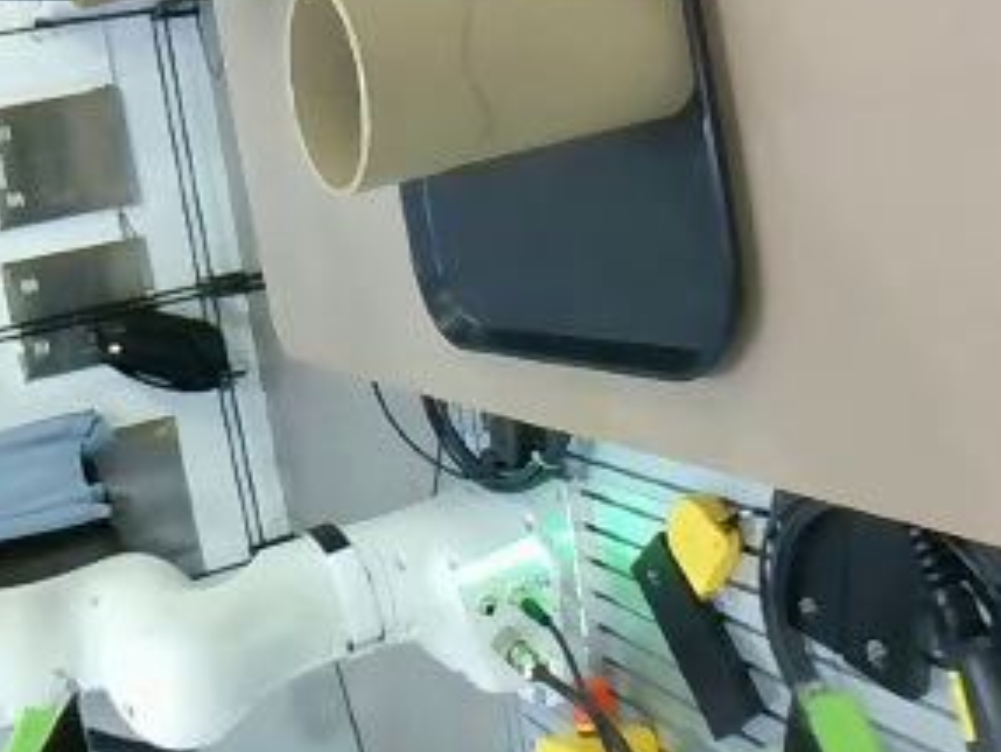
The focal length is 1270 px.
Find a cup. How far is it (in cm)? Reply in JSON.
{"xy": [425, 78], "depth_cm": 45.7}
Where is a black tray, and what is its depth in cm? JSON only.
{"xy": [589, 253], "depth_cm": 64.4}
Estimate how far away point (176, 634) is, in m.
0.95
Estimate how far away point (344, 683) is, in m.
4.58
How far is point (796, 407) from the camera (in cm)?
51.6
